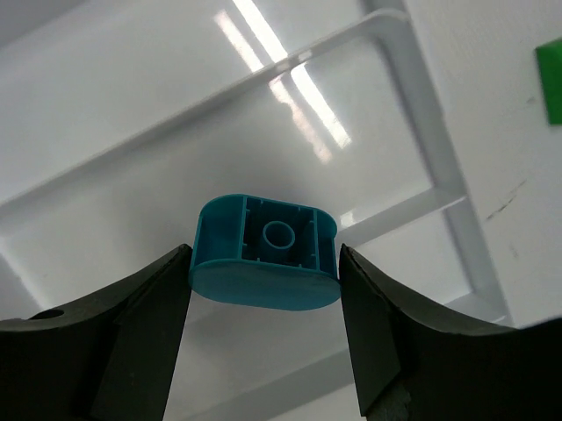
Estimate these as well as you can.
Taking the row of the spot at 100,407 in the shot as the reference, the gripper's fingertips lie above it.
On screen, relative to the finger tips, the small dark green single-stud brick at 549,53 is higher.
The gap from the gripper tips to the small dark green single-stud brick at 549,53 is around 19.8 centimetres.
